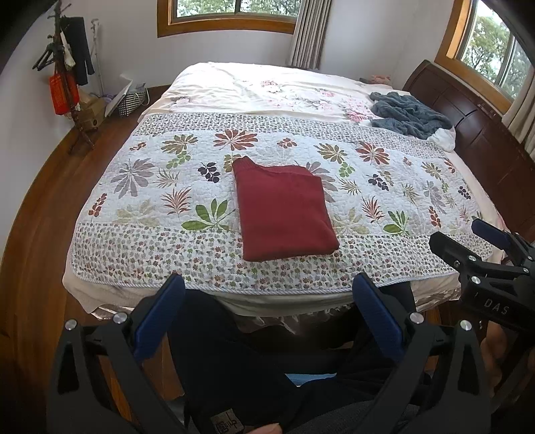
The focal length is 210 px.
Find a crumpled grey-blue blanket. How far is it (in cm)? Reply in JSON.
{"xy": [406, 113], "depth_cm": 98.8}
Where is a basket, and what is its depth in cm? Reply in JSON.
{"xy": [131, 99], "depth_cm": 154.9}
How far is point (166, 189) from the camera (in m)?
0.54
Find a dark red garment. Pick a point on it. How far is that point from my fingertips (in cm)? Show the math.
Where the fingertips would meet: at (268, 274), depth ~ 13.1 cm
Dark red garment: at (284, 211), depth ~ 51.1 cm
Forward = object depth - fingertip depth = 51.1 - 13.1 = 38.0 cm
Right of the fingertips ~ 4.0 cm
Down from the fingertips ~ -5.7 cm
Straight-line distance = sqrt(forward**2 + right**2 + down**2) = sqrt(38.0**2 + 4.0**2 + (-5.7)**2) = 38.6 cm
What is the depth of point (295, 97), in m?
1.05
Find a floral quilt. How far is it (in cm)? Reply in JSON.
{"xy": [161, 187], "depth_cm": 54.3}
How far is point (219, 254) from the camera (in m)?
0.46
